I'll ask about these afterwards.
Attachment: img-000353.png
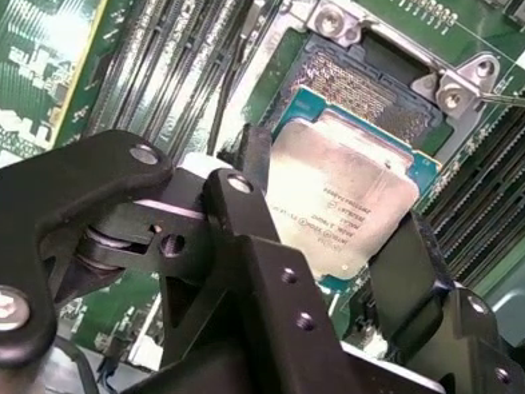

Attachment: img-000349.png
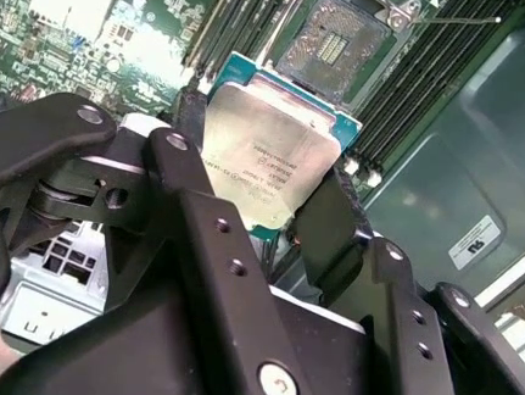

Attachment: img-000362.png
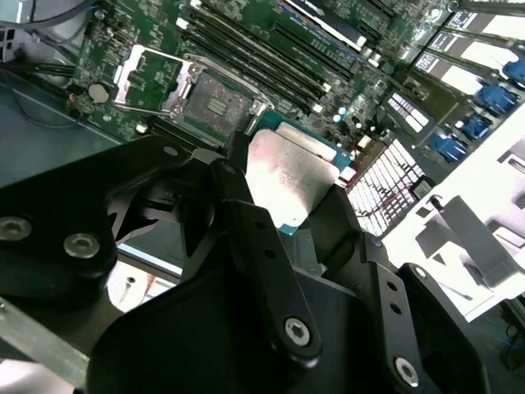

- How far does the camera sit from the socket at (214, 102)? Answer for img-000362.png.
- 34.0cm
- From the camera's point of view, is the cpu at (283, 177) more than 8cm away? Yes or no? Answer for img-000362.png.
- yes
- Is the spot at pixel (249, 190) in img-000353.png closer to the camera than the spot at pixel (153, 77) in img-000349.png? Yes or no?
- yes
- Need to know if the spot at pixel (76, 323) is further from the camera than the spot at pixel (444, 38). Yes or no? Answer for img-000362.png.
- no
